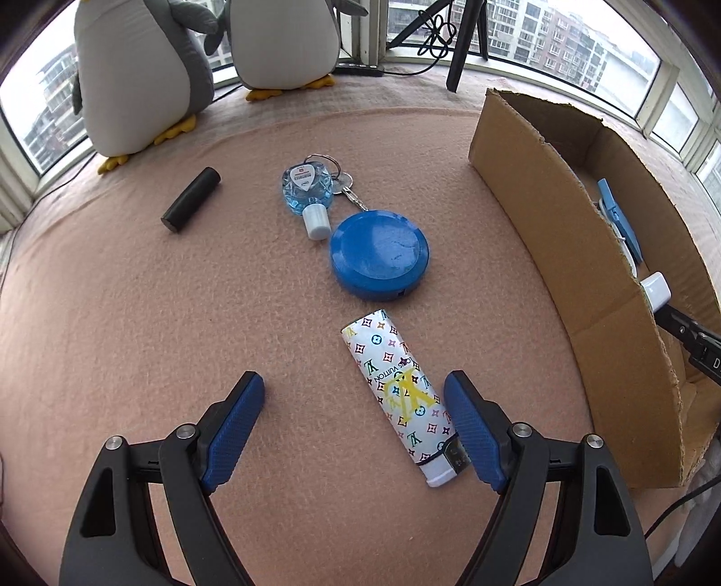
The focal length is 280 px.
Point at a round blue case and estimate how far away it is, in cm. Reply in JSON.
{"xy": [379, 251], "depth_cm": 12.9}
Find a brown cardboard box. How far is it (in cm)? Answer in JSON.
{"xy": [541, 155], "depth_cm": 10.4}
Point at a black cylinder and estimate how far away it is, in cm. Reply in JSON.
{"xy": [206, 181], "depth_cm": 15.9}
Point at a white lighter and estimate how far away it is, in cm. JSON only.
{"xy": [409, 401], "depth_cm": 10.2}
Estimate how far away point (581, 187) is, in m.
0.086
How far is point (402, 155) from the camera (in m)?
0.181
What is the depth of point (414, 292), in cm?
13.5
